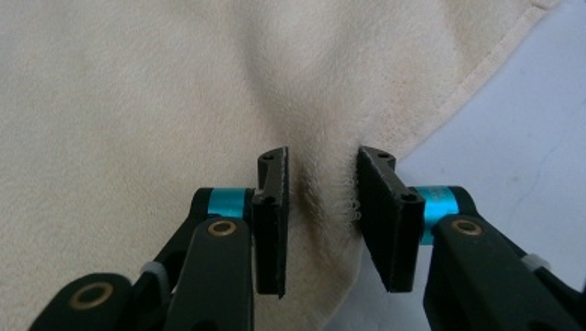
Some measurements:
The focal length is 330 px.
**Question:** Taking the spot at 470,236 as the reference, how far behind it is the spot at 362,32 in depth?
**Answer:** Roughly 4.8 cm farther from the camera.

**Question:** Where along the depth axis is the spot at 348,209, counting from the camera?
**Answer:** Around 9.1 cm.

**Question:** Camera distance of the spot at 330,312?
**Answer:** The depth is 8.4 cm.

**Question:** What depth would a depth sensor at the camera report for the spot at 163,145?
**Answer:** Depth: 12.0 cm.

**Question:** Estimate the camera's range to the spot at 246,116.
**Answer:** Around 10.8 cm.

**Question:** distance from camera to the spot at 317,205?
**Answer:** Estimated at 9.3 cm.

